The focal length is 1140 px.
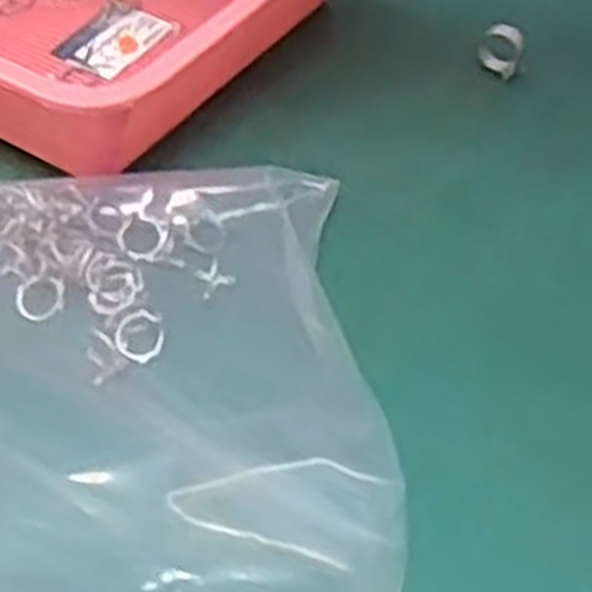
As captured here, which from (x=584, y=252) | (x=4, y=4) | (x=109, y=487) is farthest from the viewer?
(x=4, y=4)

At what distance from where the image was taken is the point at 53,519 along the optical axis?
0.415 metres

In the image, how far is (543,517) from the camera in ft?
1.515

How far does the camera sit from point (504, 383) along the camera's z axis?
1.652ft

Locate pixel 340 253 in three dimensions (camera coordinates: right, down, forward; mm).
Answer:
(21, -20, 550)

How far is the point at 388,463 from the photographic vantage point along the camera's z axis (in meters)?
0.433

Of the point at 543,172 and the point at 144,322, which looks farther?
the point at 543,172

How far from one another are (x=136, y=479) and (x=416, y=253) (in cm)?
18.9

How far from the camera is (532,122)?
0.643m

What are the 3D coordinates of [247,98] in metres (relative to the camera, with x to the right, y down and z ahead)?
(-0.027, -0.109, 0.626)

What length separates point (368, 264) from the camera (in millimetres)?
547

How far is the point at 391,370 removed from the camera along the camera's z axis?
495 millimetres

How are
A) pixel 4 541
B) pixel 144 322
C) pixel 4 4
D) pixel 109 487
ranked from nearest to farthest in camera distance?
pixel 4 541 < pixel 109 487 < pixel 144 322 < pixel 4 4

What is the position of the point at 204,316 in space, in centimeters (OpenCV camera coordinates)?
(-4.1, 0.9, 51.1)

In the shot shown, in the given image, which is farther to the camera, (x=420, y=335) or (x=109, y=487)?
(x=420, y=335)

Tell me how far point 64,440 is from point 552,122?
33.8 centimetres

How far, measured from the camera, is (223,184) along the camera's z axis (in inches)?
22.03

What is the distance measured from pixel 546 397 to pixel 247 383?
5.06 inches

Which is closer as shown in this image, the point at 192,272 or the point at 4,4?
the point at 192,272

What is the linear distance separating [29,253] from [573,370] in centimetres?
24.8

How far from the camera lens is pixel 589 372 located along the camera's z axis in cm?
51.5

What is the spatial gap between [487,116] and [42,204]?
25.8 centimetres

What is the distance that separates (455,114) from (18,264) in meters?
0.266
